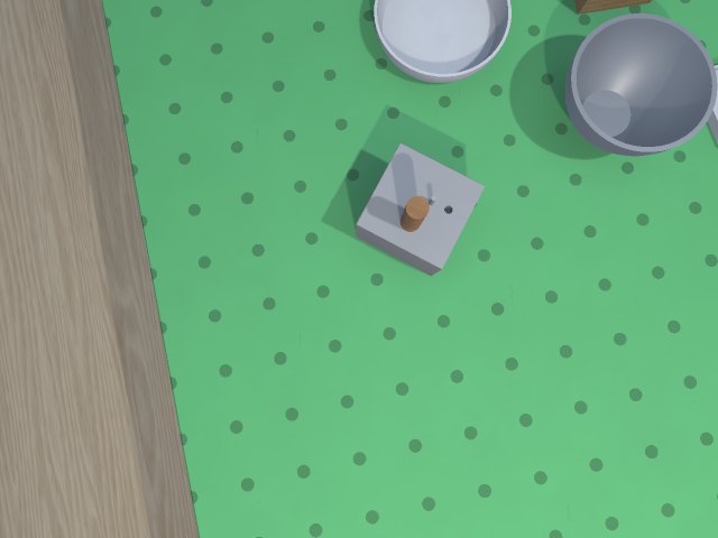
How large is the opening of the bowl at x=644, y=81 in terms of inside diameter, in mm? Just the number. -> 109
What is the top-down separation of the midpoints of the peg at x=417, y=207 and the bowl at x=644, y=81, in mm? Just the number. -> 222
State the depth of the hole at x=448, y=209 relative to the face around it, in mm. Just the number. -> 10
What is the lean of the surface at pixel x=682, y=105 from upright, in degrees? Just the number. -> 24
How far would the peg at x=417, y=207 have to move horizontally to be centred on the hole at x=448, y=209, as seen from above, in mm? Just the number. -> 32
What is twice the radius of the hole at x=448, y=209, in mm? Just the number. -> 7
